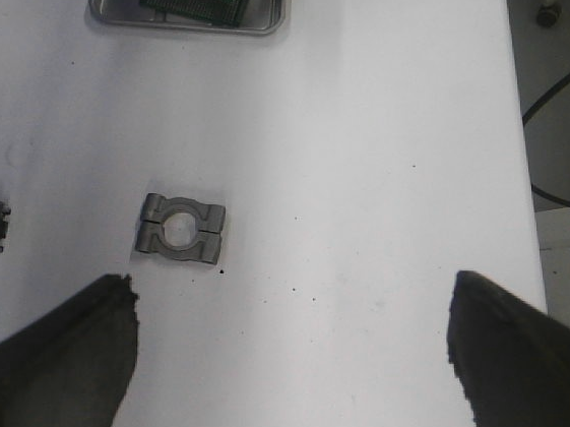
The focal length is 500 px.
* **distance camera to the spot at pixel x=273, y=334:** 0.315 metres
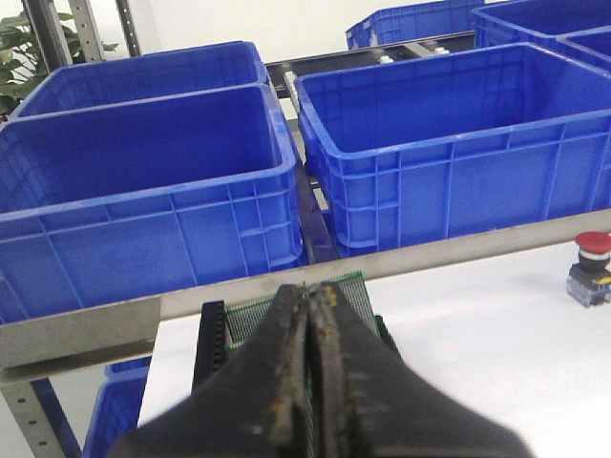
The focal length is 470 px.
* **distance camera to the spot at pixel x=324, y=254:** 0.609 metres
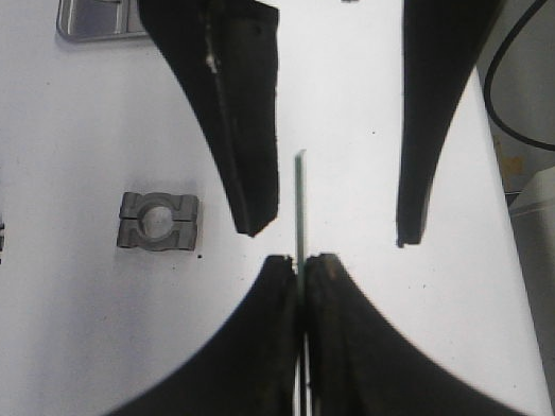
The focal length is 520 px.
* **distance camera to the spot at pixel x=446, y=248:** 0.346 metres
